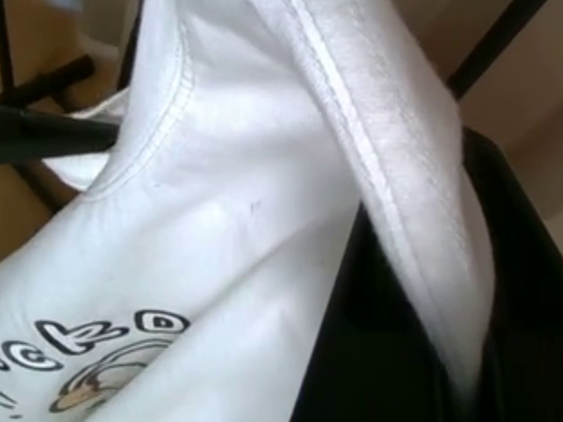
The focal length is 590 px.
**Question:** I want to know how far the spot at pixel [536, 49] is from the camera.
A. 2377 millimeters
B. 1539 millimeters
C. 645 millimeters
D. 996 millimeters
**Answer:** C

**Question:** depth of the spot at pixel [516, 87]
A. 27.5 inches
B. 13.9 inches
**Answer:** A

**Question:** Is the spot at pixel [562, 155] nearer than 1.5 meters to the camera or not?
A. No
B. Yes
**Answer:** B

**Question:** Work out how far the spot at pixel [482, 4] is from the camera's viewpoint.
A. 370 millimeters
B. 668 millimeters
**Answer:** B

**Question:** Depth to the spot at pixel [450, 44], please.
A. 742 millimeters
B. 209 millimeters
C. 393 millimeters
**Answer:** A

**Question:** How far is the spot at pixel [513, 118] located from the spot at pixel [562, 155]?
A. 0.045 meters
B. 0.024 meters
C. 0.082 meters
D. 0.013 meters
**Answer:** C

